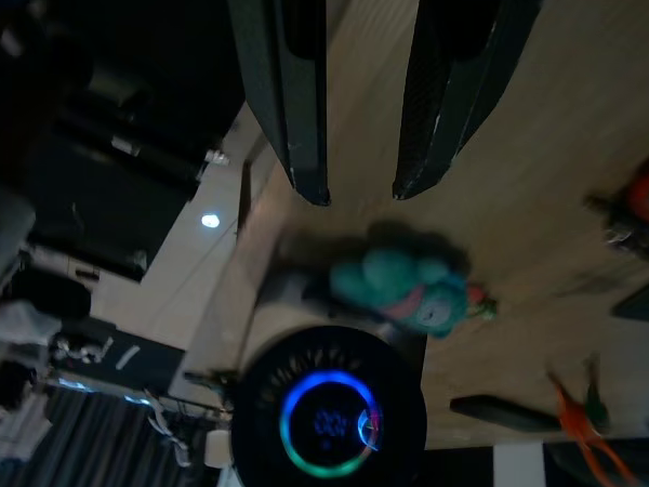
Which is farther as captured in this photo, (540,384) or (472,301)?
(540,384)

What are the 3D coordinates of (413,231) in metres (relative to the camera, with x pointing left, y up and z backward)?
(-0.051, 0.007, -0.247)

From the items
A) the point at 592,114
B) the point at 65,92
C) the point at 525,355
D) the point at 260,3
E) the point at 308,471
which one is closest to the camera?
the point at 260,3

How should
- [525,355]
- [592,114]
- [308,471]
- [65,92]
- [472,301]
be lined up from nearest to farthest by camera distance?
[592,114] → [308,471] → [472,301] → [525,355] → [65,92]

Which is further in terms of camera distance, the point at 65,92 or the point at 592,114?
the point at 65,92

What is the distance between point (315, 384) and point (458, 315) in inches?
4.00

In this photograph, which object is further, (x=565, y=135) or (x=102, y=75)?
(x=102, y=75)

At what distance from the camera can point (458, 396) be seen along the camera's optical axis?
583 millimetres

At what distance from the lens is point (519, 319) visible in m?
0.336

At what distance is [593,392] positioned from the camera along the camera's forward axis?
46.7cm

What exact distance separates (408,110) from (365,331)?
0.210 metres

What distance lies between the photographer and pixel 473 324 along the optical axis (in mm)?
358

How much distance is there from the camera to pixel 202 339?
0.548 meters

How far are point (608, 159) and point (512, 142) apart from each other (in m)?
0.042

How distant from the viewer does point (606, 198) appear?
203 millimetres

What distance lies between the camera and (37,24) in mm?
988

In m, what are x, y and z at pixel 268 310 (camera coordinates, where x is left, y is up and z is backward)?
(0.037, -0.044, -0.290)

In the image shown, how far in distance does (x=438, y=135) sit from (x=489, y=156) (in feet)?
0.405

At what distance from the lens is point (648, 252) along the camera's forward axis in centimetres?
23.1

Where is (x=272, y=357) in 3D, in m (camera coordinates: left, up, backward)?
(0.030, -0.065, -0.248)

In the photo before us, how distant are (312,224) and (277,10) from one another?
0.645 ft

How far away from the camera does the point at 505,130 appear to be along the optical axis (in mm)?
178

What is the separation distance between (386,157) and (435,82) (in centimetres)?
12.7
